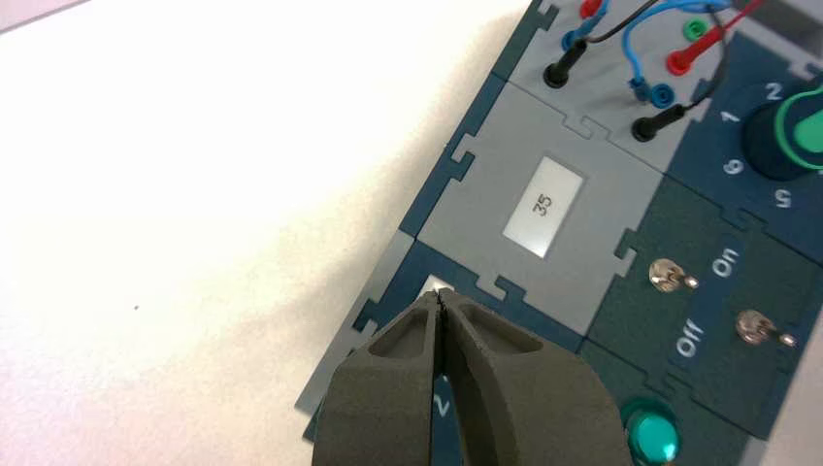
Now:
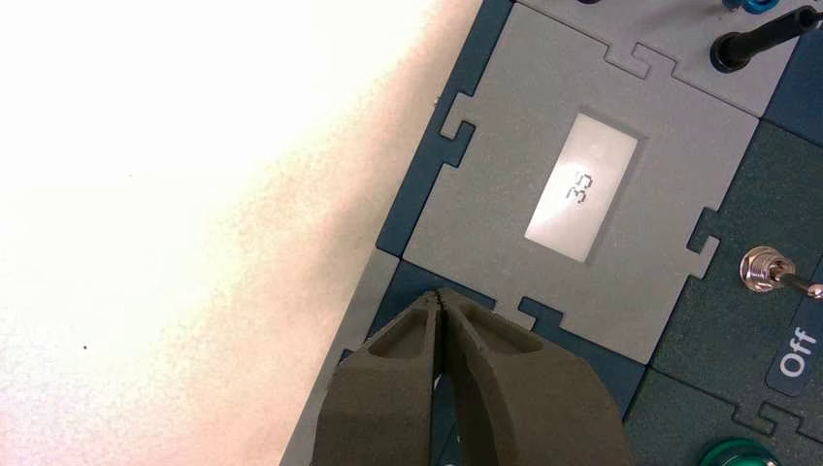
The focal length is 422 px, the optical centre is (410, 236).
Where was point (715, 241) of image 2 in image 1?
[633, 252]
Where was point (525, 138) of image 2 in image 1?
[507, 168]
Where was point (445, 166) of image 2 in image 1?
[452, 179]
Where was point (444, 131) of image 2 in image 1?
[453, 156]
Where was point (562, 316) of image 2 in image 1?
[525, 292]
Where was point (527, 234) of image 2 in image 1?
[504, 232]
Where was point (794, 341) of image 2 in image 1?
[686, 329]
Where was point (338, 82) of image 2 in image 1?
[385, 117]
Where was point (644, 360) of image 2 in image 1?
[582, 333]
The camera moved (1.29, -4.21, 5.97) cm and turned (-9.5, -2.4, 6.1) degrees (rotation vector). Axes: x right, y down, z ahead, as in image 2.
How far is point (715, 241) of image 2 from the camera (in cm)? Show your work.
Match in image 1: (633, 252)
Lens distortion: small
Corrected for the turn = (633, 252) rotated by (9.5, 2.4, -6.1) degrees = (656, 156)
Shift in y = 156 - 241 = -85 px
Pixels from centre = 156 - 236 = -80 px
Depth = (focal length * move down - pixels from centre * move ahead) / shift = (422 * (-4.21) - (-80) * 5.97) / (-85) = (-1776.62 - (-477.6)) / (-85) = -1299.02 / (-85) = 15.3 cm
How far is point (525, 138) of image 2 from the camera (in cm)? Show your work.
Match in image 1: (507, 168)
Lens distortion: small
Corrected for the turn = (507, 168) rotated by (9.5, 2.4, -6.1) degrees = (518, 81)
Shift in y = 81 - 138 = -57 px
Pixels from centre = 81 - 236 = -155 px
Depth = (focal length * move down - pixels from centre * move ahead) / shift = (422 * (-4.21) - (-155) * 5.97) / (-57) = (-1776.62 - (-925.35)) / (-57) = -851.27 / (-57) = 14.9 cm
